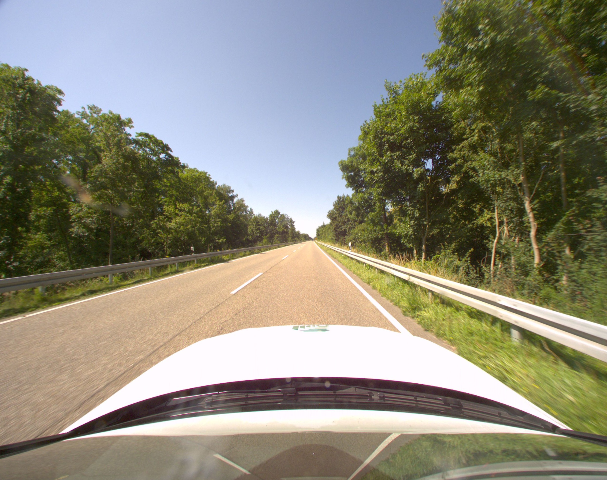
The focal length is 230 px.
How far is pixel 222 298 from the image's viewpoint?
6.17m

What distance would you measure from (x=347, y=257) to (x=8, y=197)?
1867cm

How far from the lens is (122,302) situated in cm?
595

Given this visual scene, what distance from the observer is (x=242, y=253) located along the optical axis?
23.9 m

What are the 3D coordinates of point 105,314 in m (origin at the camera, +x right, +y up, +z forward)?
(-4.34, -1.62, 4.88)

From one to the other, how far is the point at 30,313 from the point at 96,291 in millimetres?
1932

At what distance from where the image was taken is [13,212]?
12140mm

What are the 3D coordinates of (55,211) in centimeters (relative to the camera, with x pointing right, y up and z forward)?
(-1702, 179, 1532)

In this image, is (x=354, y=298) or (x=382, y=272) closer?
(x=354, y=298)

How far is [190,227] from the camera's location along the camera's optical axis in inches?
924

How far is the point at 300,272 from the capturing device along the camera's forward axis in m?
10.9

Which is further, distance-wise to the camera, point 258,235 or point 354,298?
point 258,235

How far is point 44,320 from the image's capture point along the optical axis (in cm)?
469

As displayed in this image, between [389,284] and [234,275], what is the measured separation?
6946mm

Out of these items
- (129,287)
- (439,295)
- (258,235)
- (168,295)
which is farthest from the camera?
(258,235)

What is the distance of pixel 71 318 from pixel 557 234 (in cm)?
1304

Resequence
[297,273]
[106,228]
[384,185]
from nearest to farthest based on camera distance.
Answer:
[297,273]
[384,185]
[106,228]

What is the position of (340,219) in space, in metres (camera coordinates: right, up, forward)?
(6.32, 3.58, 44.03)

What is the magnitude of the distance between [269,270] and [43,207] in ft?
55.7

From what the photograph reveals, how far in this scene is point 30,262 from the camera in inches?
498

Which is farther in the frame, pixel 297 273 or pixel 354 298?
pixel 297 273

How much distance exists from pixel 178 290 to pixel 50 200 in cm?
1654

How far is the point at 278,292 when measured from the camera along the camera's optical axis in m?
6.62
